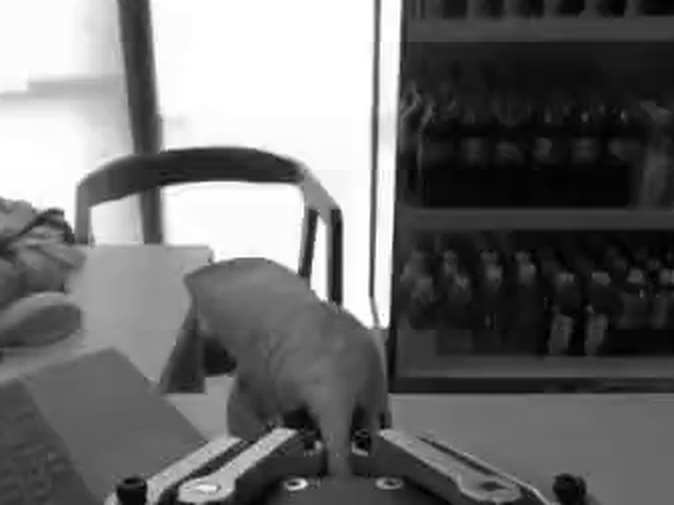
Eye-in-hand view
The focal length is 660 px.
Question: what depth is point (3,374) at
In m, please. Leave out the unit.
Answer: 0.65

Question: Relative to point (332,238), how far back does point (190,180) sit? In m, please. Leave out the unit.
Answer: 0.26

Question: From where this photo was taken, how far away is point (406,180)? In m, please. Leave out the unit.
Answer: 1.37

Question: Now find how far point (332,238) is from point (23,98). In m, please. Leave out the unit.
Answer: 1.07

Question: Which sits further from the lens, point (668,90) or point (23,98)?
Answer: point (23,98)

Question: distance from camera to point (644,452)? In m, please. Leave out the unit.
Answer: 0.56

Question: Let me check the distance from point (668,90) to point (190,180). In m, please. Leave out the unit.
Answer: 1.12

